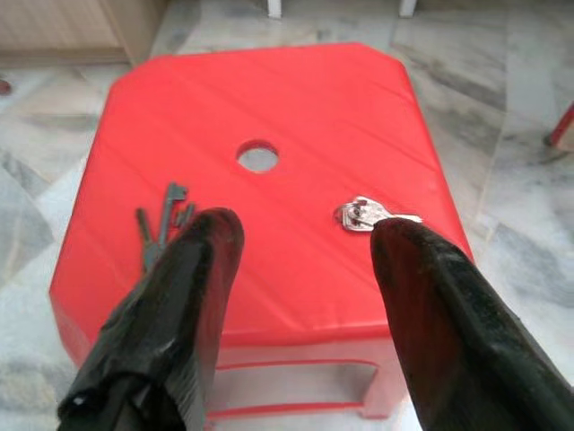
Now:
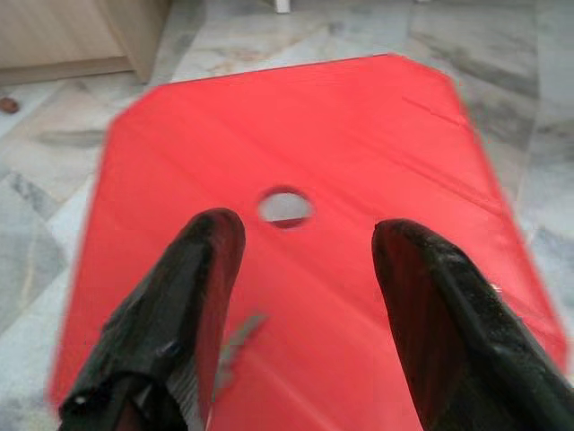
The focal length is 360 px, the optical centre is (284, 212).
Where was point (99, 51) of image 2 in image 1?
[96, 40]
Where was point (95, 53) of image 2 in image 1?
[92, 42]
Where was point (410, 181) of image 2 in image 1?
[363, 140]
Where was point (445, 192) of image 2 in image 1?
[390, 149]
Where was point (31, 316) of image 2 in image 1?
[14, 287]
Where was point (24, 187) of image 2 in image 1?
[13, 165]
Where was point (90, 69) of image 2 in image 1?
[86, 58]
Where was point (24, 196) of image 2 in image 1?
[13, 173]
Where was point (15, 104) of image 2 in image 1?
[9, 87]
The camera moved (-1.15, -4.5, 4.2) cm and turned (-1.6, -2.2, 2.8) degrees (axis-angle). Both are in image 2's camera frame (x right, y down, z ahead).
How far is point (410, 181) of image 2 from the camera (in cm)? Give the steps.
Match in image 1: (363, 140)
Lens distortion: small
Without the rotation = (363, 140) rotated by (1.6, 2.2, -2.8) degrees = (374, 125)
Shift in y = 125 - 181 = -56 px
Pixels from centre = 125 - 212 = -87 px
Depth = (focal length · move down - pixels from centre · move ahead) / shift = (360 · (-4.5) - (-87) · 4.2) / (-56) = (-1620 - (-365.4)) / (-56) = -1254.6 / (-56) = 22.4 cm
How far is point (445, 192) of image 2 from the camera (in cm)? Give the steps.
Match in image 1: (390, 149)
Lens distortion: small
Without the rotation = (390, 149) rotated by (1.6, 2.2, -2.8) degrees = (402, 132)
Shift in y = 132 - 192 = -60 px
Pixels from centre = 132 - 212 = -80 px
Depth = (focal length · move down - pixels from centre · move ahead) / shift = (360 · (-4.5) - (-80) · 4.2) / (-60) = (-1620 - (-336)) / (-60) = -1284 / (-60) = 21.4 cm
